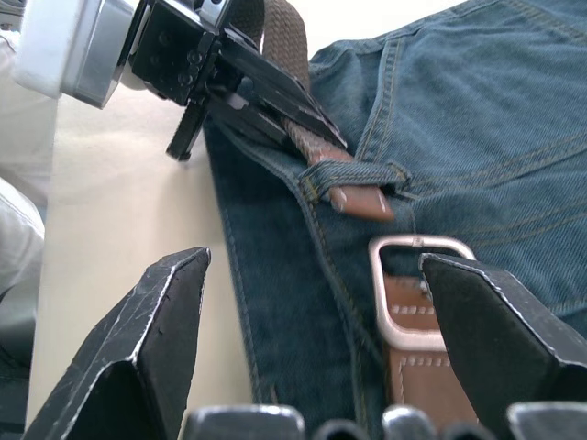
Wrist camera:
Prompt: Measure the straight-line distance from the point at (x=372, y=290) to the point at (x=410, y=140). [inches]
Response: 3.8in

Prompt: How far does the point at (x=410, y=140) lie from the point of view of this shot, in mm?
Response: 197mm

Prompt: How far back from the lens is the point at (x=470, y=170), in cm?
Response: 18.3cm

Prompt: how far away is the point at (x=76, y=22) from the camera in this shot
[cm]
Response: 10.4cm

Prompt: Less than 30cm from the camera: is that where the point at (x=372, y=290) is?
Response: yes

